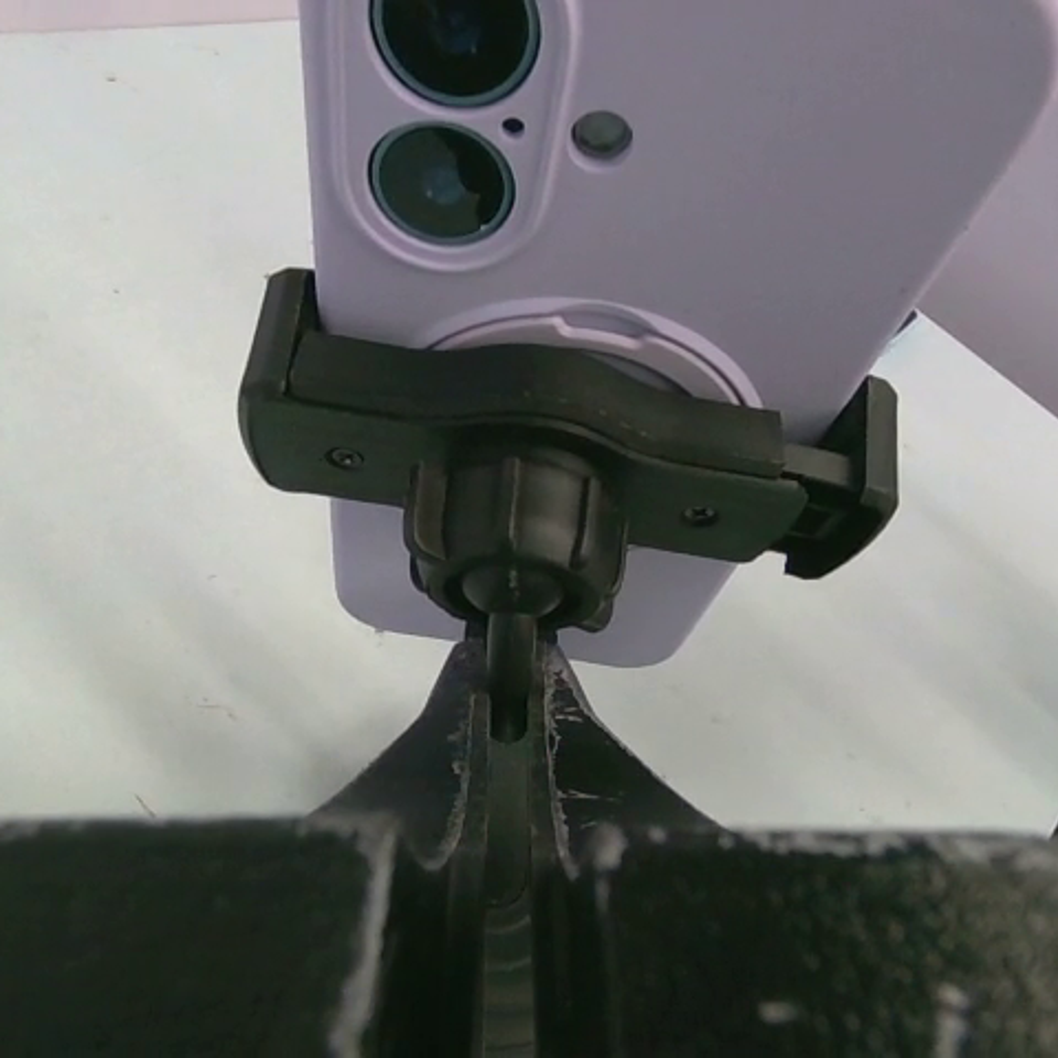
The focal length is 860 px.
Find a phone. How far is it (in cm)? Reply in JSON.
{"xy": [708, 197], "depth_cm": 9.5}
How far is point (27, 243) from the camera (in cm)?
41.2
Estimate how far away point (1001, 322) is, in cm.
68.1
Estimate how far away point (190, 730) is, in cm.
29.4
